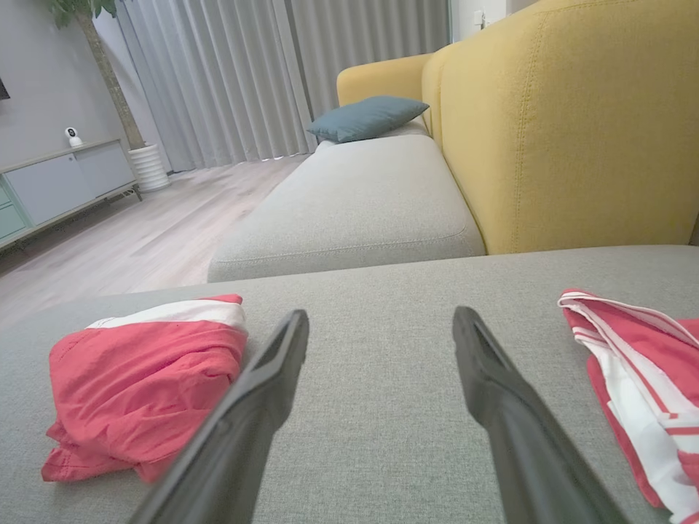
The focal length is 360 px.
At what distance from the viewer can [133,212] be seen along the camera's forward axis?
9.041ft

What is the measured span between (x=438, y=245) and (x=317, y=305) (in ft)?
1.040

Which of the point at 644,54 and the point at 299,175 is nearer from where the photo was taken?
the point at 644,54

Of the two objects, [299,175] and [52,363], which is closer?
[52,363]

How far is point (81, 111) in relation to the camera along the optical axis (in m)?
3.012

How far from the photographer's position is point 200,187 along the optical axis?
10.535 feet

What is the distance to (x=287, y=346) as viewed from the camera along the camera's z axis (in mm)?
90

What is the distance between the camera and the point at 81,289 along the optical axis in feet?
5.325

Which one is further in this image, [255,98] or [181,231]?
[255,98]

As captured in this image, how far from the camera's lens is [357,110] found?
180.1cm

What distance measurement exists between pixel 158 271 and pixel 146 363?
5.033 ft

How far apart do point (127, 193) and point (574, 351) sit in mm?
3713

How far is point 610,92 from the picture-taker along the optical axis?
0.454 m

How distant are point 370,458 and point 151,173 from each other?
3650 millimetres

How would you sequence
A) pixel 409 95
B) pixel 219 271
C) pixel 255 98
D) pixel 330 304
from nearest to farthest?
pixel 330 304
pixel 219 271
pixel 409 95
pixel 255 98

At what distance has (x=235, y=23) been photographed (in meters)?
3.431

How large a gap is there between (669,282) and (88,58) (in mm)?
4086

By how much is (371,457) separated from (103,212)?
3403mm

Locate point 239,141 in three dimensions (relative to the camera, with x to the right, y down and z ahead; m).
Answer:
(-1.135, -1.250, 3.925)

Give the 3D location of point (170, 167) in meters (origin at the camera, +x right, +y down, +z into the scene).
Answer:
(-1.949, -1.025, 4.135)

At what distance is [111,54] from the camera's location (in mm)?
3389

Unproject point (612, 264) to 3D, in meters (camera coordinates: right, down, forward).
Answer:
(0.313, 0.002, 0.402)

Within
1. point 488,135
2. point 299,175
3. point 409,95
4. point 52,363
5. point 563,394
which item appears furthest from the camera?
point 409,95
